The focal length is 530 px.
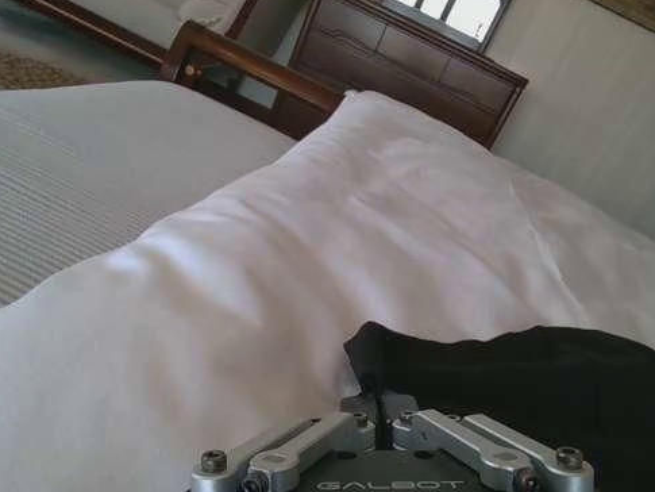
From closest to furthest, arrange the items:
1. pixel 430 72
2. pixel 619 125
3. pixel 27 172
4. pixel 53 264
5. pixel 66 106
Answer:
pixel 53 264, pixel 27 172, pixel 66 106, pixel 430 72, pixel 619 125

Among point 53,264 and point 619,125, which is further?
point 619,125

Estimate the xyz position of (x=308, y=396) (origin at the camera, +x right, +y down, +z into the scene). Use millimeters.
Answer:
(-7, 60, 208)

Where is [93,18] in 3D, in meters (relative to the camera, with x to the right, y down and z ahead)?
(-1.151, -1.120, 2.736)

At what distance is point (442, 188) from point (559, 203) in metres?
0.42

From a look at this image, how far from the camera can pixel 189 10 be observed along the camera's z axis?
9.417 ft

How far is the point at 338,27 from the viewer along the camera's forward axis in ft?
9.04

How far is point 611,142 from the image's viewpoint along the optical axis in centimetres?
313.0

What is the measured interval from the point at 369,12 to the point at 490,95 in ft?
2.40

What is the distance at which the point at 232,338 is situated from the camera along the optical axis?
218 mm

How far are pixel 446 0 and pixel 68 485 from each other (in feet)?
10.92

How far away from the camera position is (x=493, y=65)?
2.69 m

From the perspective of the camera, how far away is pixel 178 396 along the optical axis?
17.5 cm

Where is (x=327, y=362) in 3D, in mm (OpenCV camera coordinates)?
(0, 52, 235)

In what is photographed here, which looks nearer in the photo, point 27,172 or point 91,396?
point 91,396

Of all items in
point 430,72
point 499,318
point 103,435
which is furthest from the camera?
point 430,72

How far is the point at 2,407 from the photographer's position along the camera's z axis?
15.4cm

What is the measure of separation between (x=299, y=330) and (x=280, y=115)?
2756 mm

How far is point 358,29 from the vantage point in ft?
8.99

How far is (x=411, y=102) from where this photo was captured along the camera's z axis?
2806 mm

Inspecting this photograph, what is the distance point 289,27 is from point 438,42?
88.9cm

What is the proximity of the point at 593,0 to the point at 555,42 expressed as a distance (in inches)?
10.55

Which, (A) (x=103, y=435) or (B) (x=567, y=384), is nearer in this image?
(A) (x=103, y=435)
